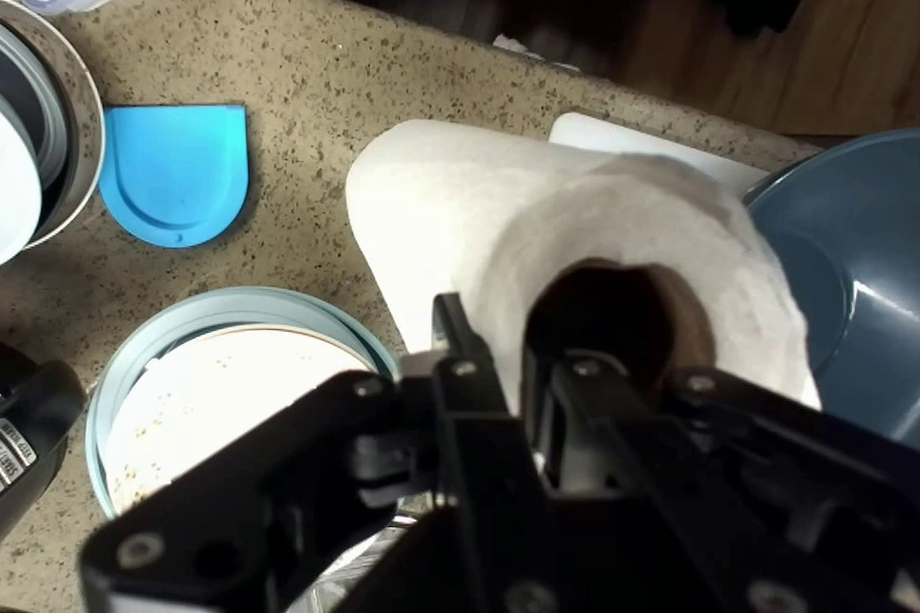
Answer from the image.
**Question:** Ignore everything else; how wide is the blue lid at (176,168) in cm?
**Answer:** Around 10.5 cm

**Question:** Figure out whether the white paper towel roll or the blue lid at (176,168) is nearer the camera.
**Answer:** The white paper towel roll

